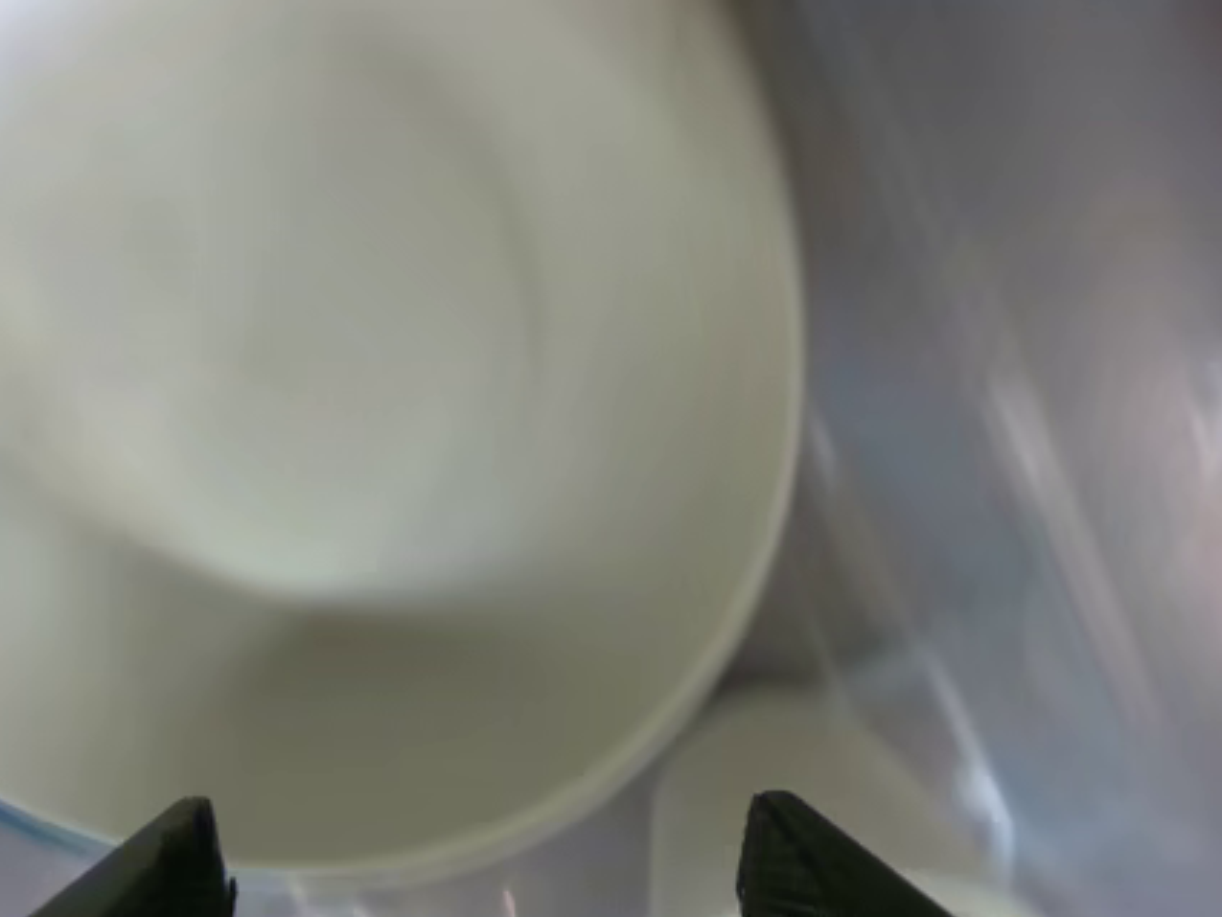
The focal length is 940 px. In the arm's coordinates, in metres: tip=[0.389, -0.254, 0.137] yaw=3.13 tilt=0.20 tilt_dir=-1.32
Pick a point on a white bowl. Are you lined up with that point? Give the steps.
White bowl: at (199, 334)
Going straight down, the gripper lands at: (519, 527)
Gap right in the image ≈ -0.072 m
Gap up in the image ≈ 0.041 m
Image right, in the arm's axes = (cos(yaw), sin(yaw)) = (cos(3.13), sin(3.13)) = (-1.000, 0.012)
Image up, in the arm's axes = (-sin(yaw), cos(yaw)) = (-0.012, -1.000)
Move = gap right × image right + gap up × image up = -0.072 × (-1.000, 0.012) + 0.041 × (-0.012, -1.000) = (0.072, -0.042) m
New position = tip + move = (0.389, -0.254) + (0.072, -0.042) = (0.461, -0.296) m
Length of the move = √(0.072² + (-0.042)²) = 0.083 m
Lined up (within 0.02 m)? 0.083 ≥ 0.02, so no
